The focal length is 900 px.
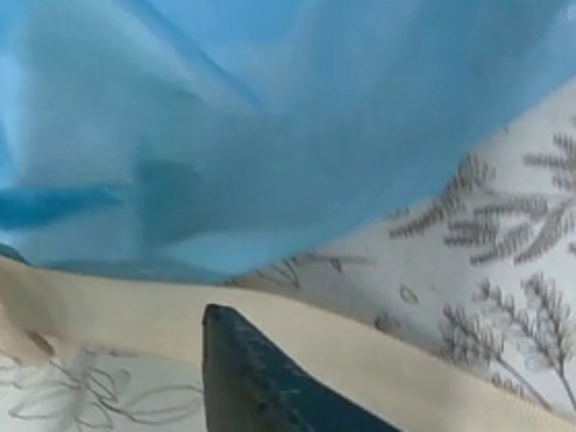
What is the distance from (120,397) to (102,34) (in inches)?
4.16

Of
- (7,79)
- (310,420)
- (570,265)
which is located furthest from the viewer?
(570,265)

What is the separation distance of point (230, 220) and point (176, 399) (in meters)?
0.063

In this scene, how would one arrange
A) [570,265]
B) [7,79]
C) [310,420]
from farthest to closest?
[570,265], [7,79], [310,420]

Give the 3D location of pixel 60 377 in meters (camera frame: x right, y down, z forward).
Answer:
(-0.057, 0.041, 0.218)

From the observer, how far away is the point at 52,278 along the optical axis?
17.2cm

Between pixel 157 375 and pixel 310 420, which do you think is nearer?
pixel 310 420

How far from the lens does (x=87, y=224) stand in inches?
6.44

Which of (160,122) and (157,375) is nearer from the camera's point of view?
(160,122)

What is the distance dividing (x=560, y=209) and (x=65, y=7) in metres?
0.127

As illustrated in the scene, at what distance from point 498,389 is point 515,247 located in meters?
0.032

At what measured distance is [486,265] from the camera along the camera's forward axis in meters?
0.218

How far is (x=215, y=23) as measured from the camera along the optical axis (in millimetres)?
153

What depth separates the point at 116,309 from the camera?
0.598 ft

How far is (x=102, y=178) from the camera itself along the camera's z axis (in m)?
0.159

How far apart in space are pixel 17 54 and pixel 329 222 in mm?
73

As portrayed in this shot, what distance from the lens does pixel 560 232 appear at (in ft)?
0.715

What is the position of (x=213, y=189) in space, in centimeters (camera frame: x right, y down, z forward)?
(-1.4, -0.5, 16.4)

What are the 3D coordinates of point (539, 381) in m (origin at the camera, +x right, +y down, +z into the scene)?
(0.054, 0.037, 0.215)

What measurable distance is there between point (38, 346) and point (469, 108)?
0.103m

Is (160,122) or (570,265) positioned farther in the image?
(570,265)

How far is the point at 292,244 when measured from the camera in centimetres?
19.0

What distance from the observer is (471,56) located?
19.1 centimetres
